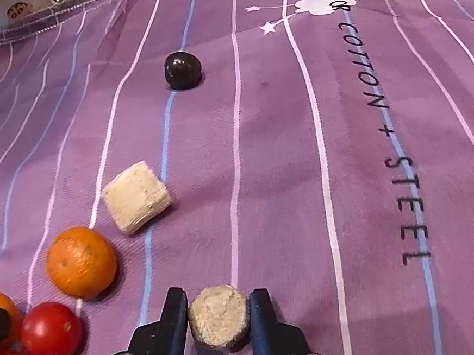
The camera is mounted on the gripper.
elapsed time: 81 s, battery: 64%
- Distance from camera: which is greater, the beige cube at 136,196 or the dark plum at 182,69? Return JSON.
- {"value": "dark plum"}
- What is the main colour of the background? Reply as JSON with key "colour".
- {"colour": "purple"}
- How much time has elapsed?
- The elapsed time is 81 s.
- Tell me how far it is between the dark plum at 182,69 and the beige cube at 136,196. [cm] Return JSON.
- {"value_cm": 10.2}
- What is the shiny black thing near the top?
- a small round black object
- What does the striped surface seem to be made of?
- It seems to be made of fabric.
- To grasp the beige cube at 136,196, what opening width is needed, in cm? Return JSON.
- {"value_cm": 3.0}
